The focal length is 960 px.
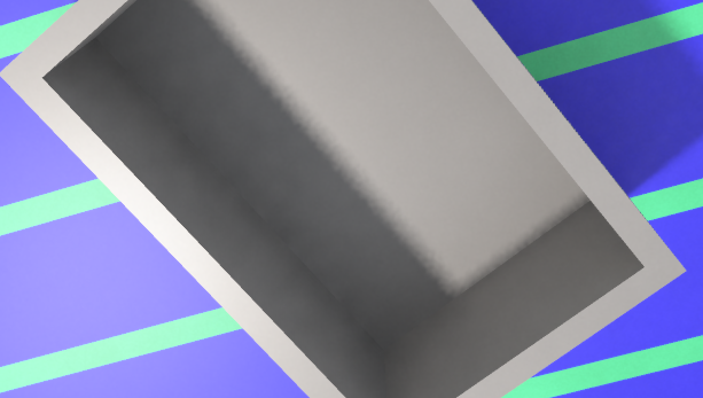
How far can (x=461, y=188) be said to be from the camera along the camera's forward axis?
10.45 inches

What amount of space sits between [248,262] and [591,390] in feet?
0.39

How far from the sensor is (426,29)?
0.820ft

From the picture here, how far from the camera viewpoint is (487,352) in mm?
241

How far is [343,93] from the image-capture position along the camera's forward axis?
25.6 cm

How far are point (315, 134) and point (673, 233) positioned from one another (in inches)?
4.10

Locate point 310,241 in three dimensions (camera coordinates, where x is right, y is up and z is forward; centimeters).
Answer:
(-1.2, -1.2, 27.1)

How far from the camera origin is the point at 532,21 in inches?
9.94

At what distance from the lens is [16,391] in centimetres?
29.2

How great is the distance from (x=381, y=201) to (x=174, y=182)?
62mm

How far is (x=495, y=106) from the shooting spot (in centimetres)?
25.7

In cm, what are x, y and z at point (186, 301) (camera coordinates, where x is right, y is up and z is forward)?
(-4.8, -3.0, 28.1)

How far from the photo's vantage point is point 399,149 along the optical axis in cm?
26.2
